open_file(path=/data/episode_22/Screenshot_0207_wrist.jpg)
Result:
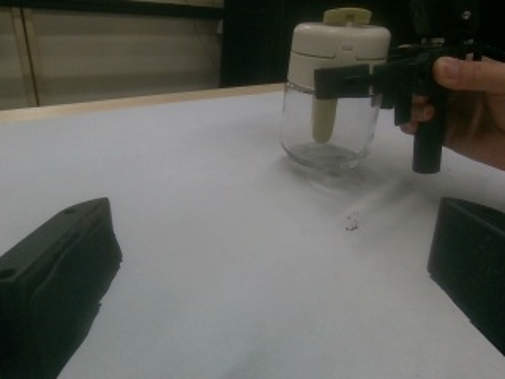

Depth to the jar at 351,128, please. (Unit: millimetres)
291
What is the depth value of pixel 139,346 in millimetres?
155
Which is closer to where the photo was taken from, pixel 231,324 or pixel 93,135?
pixel 231,324
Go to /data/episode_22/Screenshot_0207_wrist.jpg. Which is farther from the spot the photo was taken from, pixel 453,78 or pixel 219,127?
pixel 219,127
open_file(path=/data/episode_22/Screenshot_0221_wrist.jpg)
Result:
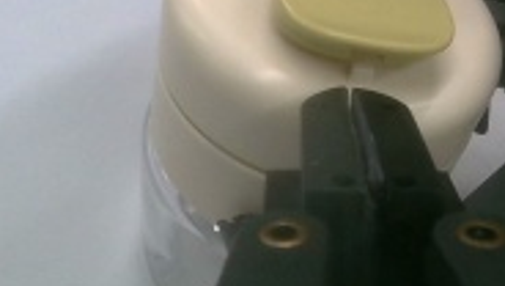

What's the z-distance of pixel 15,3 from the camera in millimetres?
282
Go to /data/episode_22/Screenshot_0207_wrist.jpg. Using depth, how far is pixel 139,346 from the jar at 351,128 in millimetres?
228
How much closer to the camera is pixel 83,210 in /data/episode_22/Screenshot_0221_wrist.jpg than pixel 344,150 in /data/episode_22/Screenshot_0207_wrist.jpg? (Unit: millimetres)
83
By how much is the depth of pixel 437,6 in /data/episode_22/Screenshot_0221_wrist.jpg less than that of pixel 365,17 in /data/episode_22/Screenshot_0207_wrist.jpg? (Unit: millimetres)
171
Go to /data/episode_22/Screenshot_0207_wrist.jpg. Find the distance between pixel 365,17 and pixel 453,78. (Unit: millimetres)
81
